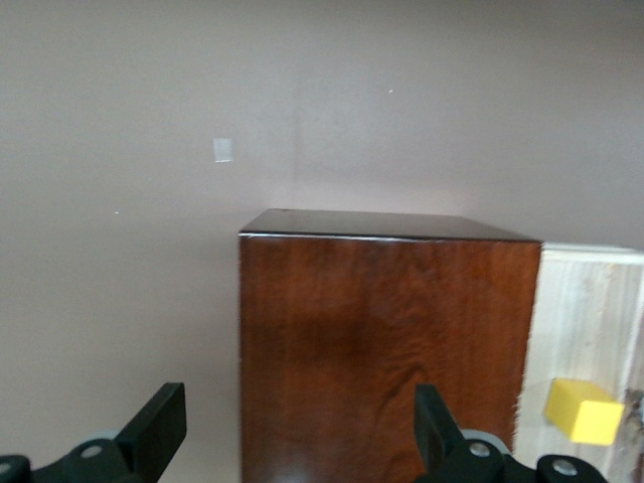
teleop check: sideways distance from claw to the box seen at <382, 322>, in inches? Approximately 2.3in to the right.
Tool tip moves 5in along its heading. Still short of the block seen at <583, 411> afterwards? Yes.
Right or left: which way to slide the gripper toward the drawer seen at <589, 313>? That's right.
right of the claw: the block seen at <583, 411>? Yes.
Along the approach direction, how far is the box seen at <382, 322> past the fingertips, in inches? About 6.6in, forward only.
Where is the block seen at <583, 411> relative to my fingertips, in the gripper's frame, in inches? It's 11.2in to the right, 5.3in down and 9.4in forward in the gripper's frame.
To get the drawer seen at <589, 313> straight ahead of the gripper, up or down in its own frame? Shift down.
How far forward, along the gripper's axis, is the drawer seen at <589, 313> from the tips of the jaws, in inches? About 11.1in along the axis.
